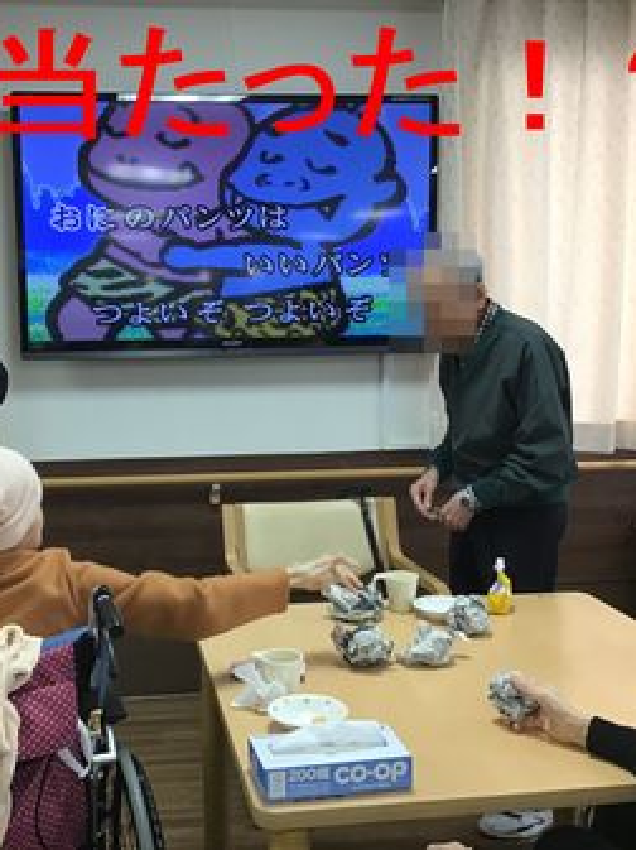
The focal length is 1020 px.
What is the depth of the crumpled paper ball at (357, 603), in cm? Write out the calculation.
Opposite edges: (327, 603), (384, 605)
True size ≈ 13.8 cm
Size in pixels = √((384 − 327)² + (605 − 603)²) = 57 px
Depth = focal length × true size ÷ size in pixels = 1020 × 13.8 ÷ 57 = 246.9 cm
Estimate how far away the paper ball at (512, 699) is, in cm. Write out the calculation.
Opposite edges: (491, 678), (526, 719)
True size ≈ 9.7 cm
Size in pixels = √((526 − 491)² + (719 − 678)²) = 54 px
Depth = focal length × true size ÷ size in pixels = 1020 × 9.7 ÷ 54 = 183.2 cm
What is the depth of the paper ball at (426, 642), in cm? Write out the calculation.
Opposite edges: (402, 651), (455, 651)
True size ≈ 11.1 cm
Size in pixels = 455 − 402 = 53 px
Depth = focal length × true size ÷ size in pixels = 1020 × 11.1 ÷ 53 = 213.6 cm
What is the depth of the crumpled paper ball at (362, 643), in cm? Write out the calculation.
Opposite edges: (334, 645), (393, 645)
True size ≈ 12.5 cm
Size in pixels = 393 − 334 = 59 px
Depth = focal length × true size ÷ size in pixels = 1020 × 12.5 ÷ 59 = 216.1 cm
